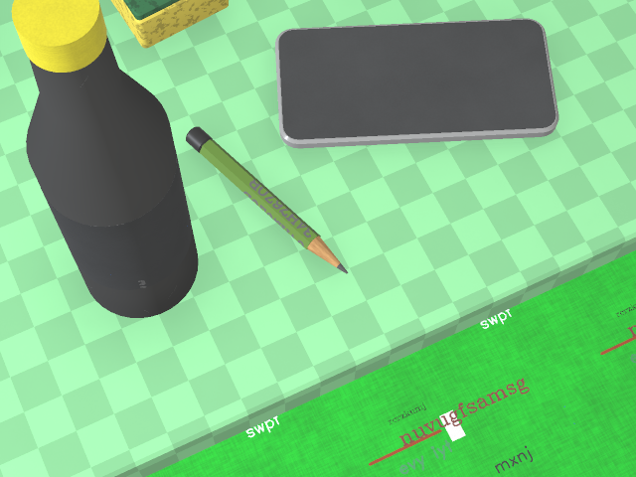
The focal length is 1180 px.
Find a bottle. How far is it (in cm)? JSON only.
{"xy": [105, 162], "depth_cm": 46.5}
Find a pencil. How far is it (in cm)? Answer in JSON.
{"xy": [260, 195], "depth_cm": 62.3}
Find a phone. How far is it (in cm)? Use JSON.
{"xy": [414, 82], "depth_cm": 65.4}
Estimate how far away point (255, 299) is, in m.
0.611
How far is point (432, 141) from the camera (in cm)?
64.6
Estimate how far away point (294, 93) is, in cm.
65.0
